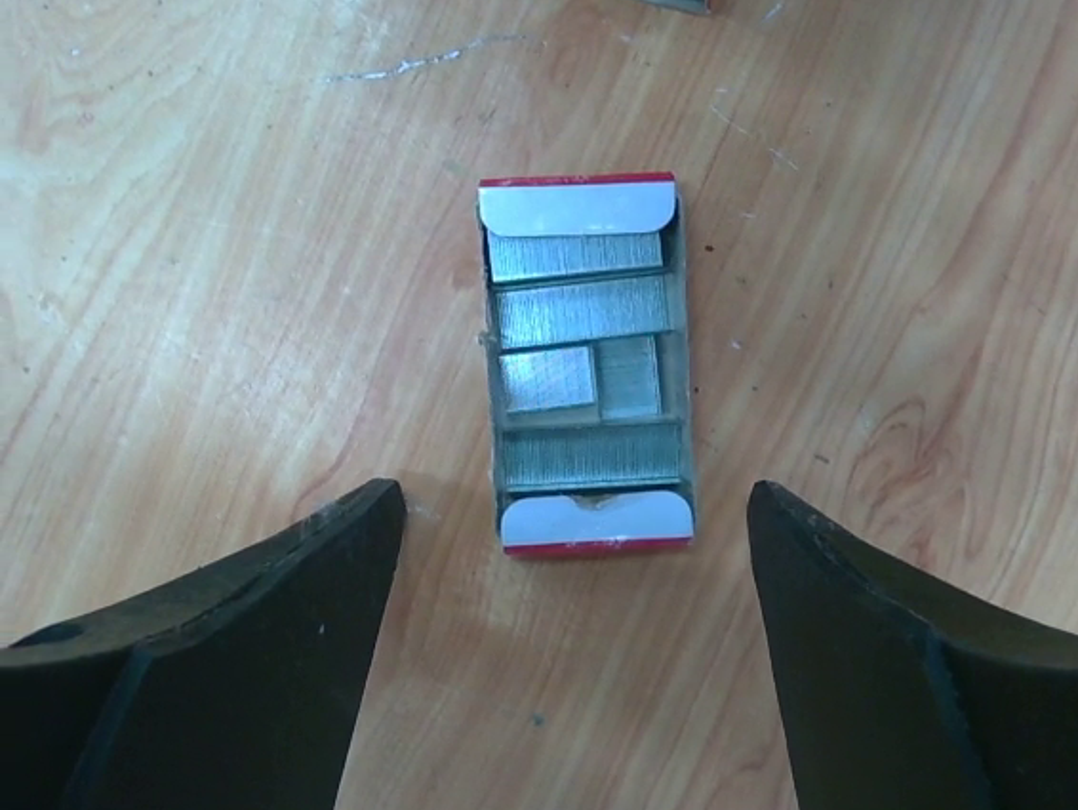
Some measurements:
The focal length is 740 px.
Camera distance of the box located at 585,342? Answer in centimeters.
14.9 cm

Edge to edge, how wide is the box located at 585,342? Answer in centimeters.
4.1 cm

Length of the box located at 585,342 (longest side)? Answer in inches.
2.9 in

